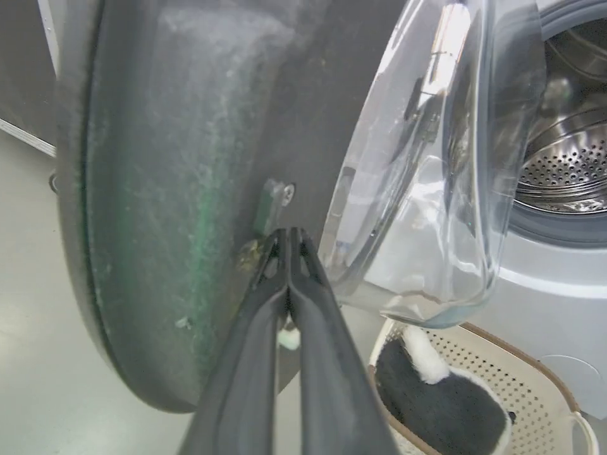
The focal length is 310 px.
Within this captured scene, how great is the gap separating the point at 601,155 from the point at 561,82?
0.118 m

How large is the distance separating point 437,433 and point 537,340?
0.852ft

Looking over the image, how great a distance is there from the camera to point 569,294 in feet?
1.571

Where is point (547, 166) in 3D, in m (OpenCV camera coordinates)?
(0.363, -0.091, 0.452)

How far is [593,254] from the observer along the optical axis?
1.476 feet

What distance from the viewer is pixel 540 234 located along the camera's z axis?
0.477 metres

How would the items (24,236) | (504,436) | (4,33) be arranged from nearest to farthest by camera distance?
(504,436), (4,33), (24,236)

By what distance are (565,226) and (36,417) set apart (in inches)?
34.20

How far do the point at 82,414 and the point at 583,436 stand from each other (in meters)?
0.733

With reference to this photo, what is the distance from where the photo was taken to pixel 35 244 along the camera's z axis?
0.726 meters

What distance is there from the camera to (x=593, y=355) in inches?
19.94

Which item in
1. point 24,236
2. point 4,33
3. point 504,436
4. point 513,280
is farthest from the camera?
point 24,236

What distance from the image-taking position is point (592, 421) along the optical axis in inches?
22.61

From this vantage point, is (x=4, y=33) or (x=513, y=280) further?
(x=4, y=33)

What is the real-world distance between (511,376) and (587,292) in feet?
0.601

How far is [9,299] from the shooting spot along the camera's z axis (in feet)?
1.988

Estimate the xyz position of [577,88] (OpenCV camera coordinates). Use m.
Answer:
(0.362, -0.183, 0.392)

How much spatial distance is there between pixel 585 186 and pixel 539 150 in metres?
0.082

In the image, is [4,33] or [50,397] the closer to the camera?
[50,397]

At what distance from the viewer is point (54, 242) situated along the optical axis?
2.421 feet

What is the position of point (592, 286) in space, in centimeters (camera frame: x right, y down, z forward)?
(44.6, 9.2, 46.8)

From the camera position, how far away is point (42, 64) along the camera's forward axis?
0.594m

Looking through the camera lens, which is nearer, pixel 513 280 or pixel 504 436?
pixel 504 436
